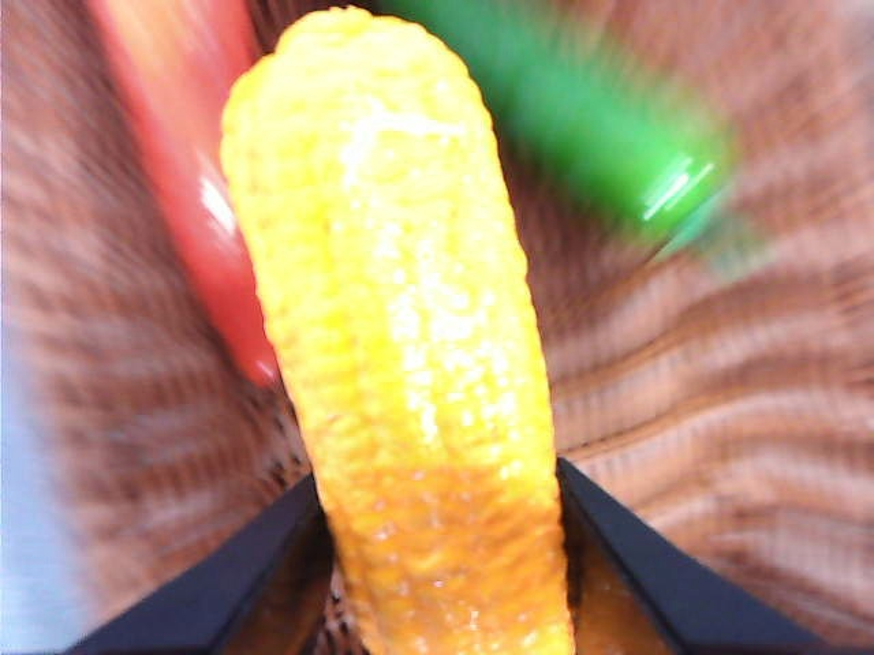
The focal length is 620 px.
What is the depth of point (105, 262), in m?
0.153
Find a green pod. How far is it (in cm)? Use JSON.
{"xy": [632, 153], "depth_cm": 15.8}
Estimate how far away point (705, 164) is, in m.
0.157
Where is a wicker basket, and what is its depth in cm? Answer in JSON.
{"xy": [714, 401], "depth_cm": 18.7}
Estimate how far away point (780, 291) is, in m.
0.164
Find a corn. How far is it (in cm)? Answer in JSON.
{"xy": [359, 149], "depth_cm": 8.4}
